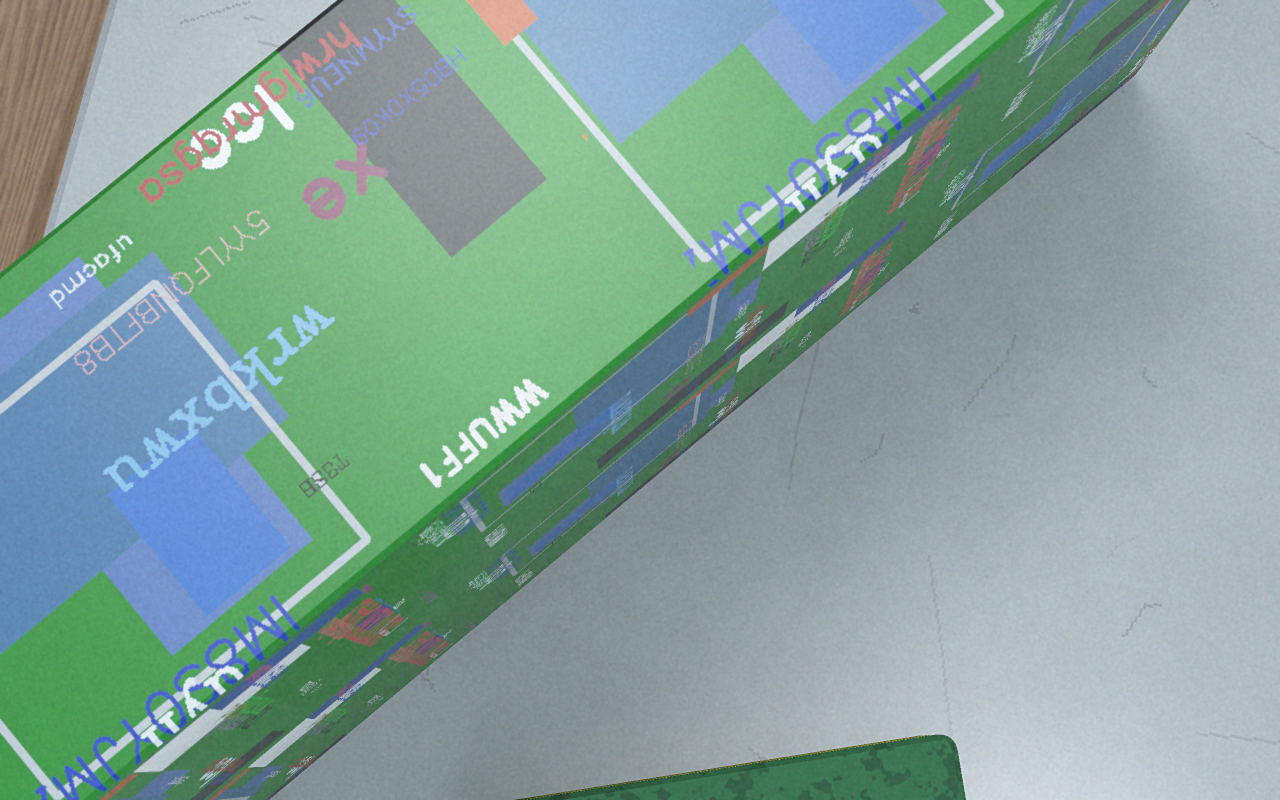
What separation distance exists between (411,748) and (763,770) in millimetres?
74

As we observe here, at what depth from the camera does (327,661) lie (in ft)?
1.305

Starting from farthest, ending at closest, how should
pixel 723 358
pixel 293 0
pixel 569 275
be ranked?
pixel 293 0, pixel 723 358, pixel 569 275

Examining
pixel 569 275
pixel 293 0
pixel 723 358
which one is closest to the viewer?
pixel 569 275

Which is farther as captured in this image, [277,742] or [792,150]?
[277,742]

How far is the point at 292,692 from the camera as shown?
0.399m

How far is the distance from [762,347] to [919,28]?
12.4cm

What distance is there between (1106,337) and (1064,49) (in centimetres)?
14.0

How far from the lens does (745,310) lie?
0.401 metres

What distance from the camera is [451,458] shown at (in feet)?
1.133

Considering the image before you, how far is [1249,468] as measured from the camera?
540mm

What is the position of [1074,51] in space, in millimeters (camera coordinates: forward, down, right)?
(424, -52, 65)

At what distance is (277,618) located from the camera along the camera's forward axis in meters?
0.343

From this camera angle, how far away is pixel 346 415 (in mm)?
346

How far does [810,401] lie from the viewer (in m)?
0.542

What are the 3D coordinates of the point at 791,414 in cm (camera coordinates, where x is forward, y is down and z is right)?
(54.1, 0.3, 2.9)

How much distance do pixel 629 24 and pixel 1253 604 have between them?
0.235m

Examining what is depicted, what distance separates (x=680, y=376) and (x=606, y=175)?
0.228ft

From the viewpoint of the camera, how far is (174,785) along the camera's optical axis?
1.285 feet

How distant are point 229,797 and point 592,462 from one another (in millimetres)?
92

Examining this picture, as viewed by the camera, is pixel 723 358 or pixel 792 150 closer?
pixel 792 150

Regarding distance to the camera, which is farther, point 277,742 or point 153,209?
point 277,742

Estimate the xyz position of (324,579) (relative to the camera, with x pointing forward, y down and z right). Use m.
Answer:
(0.343, 0.022, -0.038)
